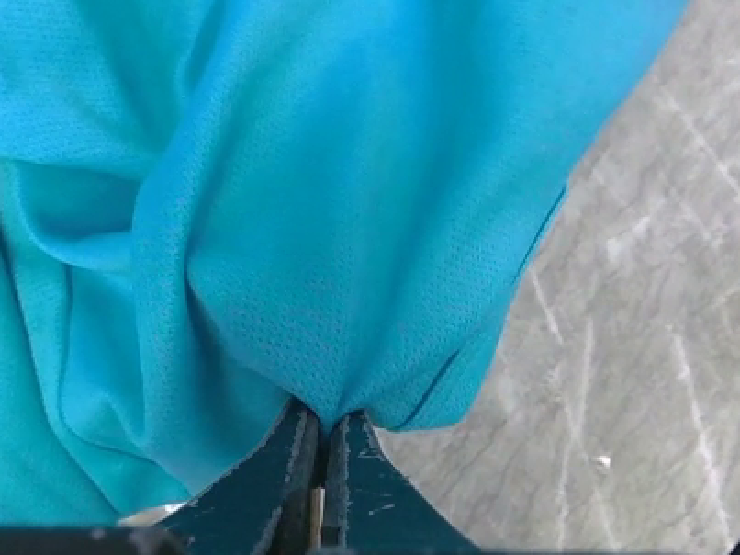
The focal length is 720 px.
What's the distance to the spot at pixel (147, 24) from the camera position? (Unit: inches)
~7.8 inches
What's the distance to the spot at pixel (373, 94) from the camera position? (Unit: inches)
~7.2 inches
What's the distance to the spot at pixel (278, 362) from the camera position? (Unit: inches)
~5.9 inches
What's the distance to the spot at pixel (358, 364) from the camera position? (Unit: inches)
~5.8 inches
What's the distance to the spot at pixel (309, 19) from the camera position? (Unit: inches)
~7.3 inches
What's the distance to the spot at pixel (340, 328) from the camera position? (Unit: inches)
~5.9 inches
